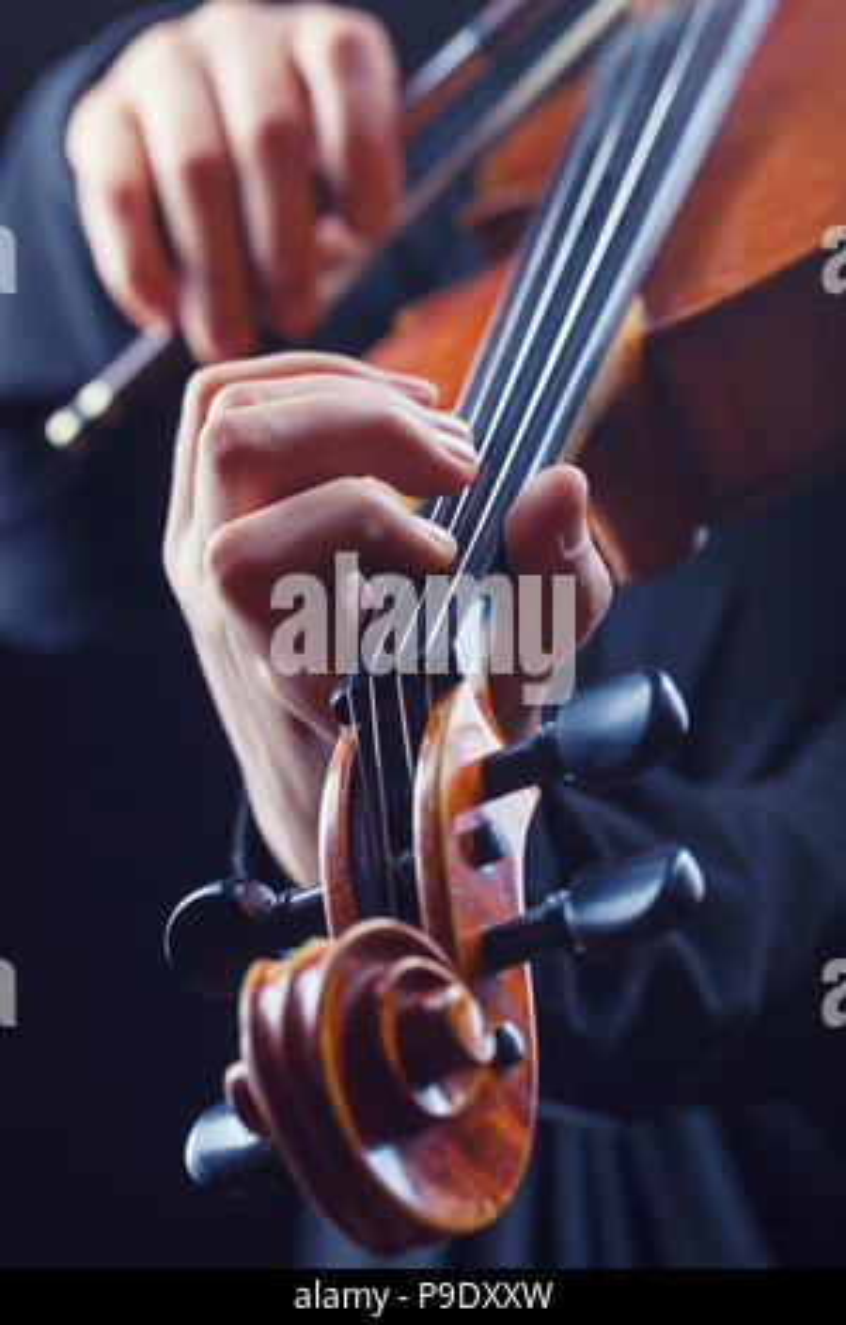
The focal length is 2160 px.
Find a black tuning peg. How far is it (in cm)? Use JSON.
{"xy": [602, 909], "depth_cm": 31.5}
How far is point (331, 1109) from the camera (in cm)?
29.0
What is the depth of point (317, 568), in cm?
36.3
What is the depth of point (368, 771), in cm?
35.4
